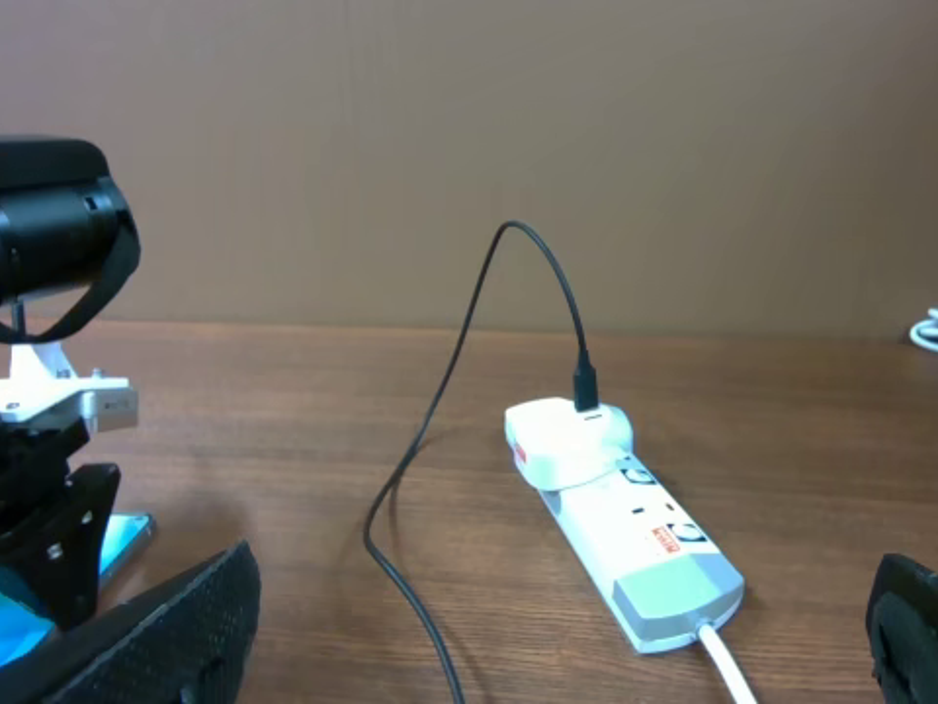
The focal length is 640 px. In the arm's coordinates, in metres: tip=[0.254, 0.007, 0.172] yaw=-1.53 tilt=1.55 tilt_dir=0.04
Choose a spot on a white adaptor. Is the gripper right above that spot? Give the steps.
White adaptor: pixel (663, 575)
Going straight down, the gripper lands: below the image
Error right in the image ~ 0.051 m
Error up in the image ~ 0.166 m
Image right, in the arm's axes = (cos(yaw), sin(yaw)) = (cos(-1.53), sin(-1.53)) = (0.041, -0.999)
Image up, in the arm's axes = (-sin(yaw), cos(yaw)) = (0.999, 0.041)
Move = error right * image right + error up * image up = 0.051 * (0.041, -0.999) + 0.166 * (0.999, 0.041) = (0.168, -0.044) m
New position = tip + move = (0.254, 0.007) + (0.168, -0.044) = (0.422, -0.037) m
Distance to move = sqrt(0.168**2 + (-0.044)**2) = 0.174 m
Lined up (within 0.02 m)? 0.174 >= 0.02, so no
